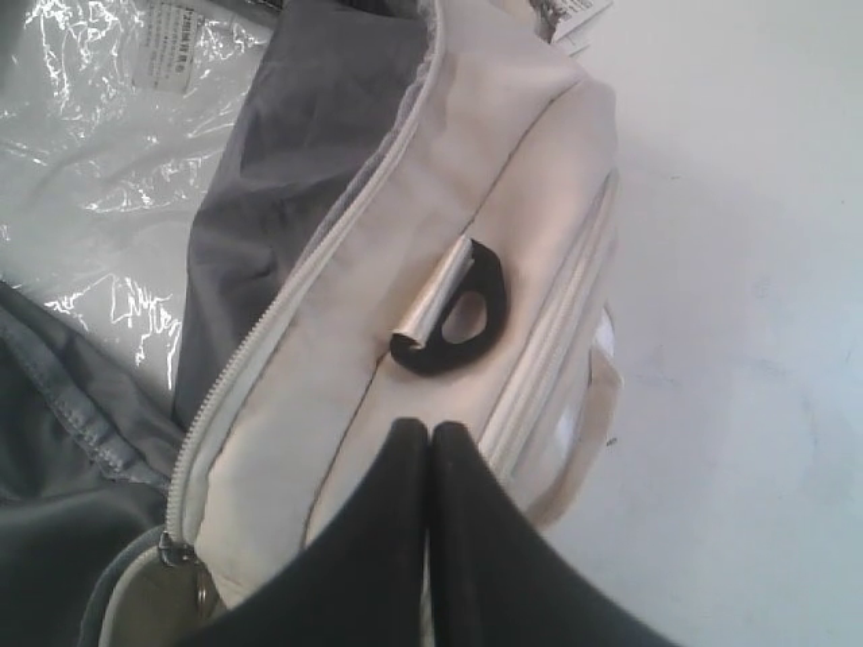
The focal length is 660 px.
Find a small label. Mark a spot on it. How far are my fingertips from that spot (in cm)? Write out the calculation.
Where the fingertips would meet: at (427, 472), depth ≈ 12.0 cm
Small label: at (163, 66), depth ≈ 36.5 cm
Ahead = object depth − fingertip depth = 36.5 − 12.0 = 24.5 cm
Right of the fingertips ≈ -14.5 cm
Down from the fingertips ≈ -15.7 cm
Straight-line distance = √(ahead² + right² + down²) = √(24.5² + (-14.5)² + (-15.7)²) = 32.5 cm
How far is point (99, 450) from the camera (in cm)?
26.0
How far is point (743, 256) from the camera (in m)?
0.429
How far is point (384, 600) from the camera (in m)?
0.066
